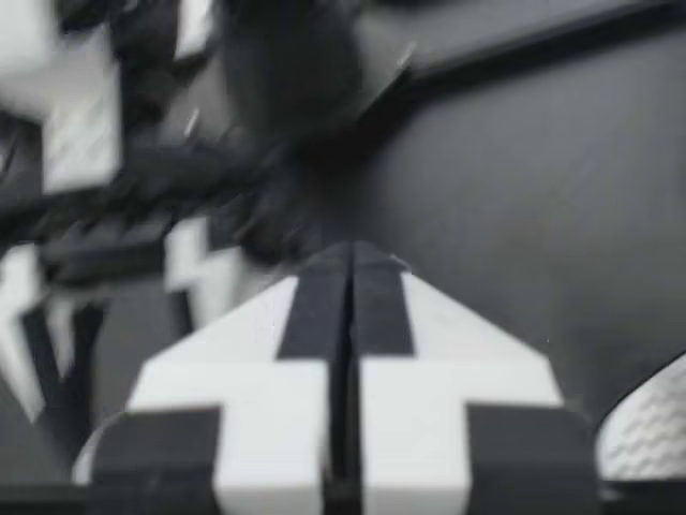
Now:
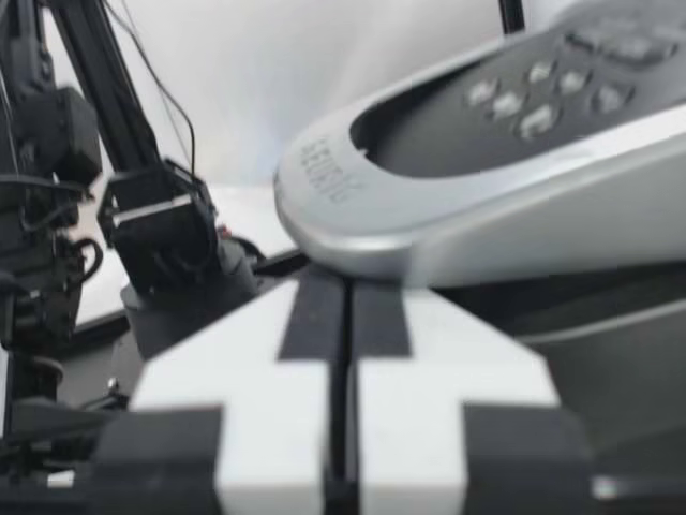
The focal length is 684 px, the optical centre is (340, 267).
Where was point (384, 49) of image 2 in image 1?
out of view
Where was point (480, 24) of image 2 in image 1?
out of view
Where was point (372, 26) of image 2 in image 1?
out of view
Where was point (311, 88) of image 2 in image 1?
out of view
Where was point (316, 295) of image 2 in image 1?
on the gripper
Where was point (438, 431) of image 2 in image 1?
on the gripper
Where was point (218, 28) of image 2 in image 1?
out of view
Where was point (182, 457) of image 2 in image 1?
on the gripper
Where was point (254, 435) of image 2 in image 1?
on the gripper
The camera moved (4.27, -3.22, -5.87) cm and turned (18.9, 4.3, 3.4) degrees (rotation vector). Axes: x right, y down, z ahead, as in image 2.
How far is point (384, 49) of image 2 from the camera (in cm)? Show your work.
Same point in image 1: out of view, so can't triangulate
Depth ≈ 82.9 cm
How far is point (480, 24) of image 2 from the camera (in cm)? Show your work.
Same point in image 1: out of view, so can't triangulate
Depth ≈ 79.8 cm
